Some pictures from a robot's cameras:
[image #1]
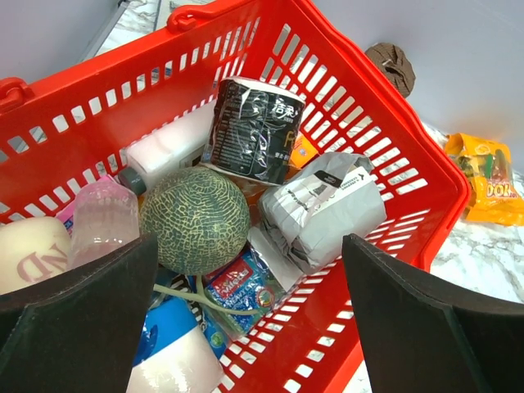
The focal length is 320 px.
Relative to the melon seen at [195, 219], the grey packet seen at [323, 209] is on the right in the image.
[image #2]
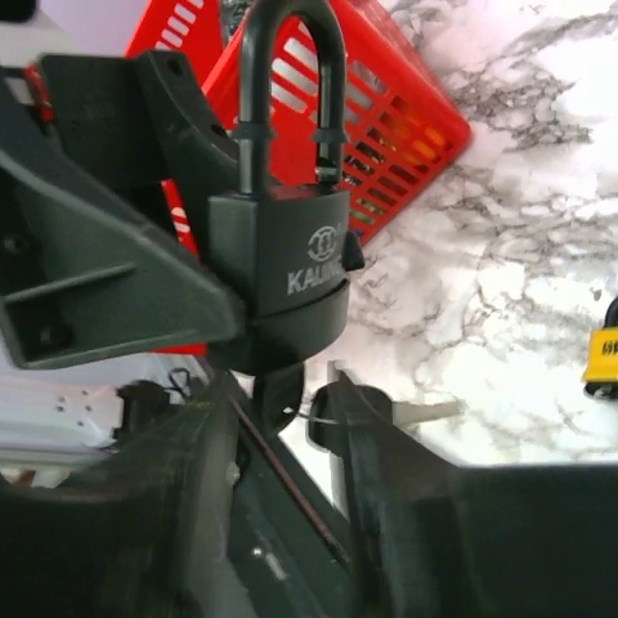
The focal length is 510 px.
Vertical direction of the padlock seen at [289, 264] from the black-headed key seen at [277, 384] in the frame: up
